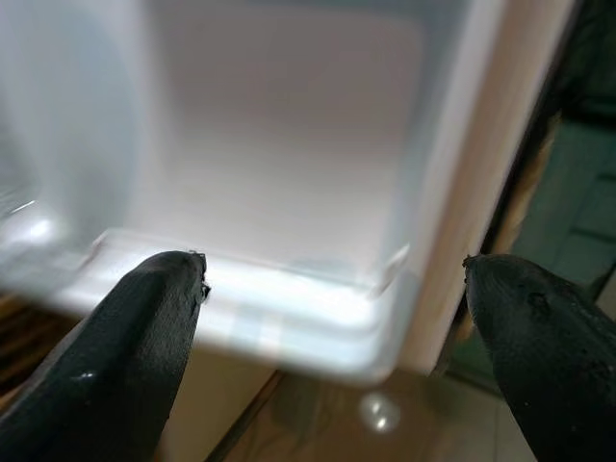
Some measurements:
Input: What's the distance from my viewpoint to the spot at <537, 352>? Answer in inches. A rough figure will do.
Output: 3 in
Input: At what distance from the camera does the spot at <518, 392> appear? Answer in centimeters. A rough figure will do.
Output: 8 cm
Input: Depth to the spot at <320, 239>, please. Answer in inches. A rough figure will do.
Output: 8 in
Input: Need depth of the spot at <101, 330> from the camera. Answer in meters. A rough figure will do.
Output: 0.06 m
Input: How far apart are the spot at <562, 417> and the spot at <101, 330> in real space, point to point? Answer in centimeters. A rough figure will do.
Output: 8 cm
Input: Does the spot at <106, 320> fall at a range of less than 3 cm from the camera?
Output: nope
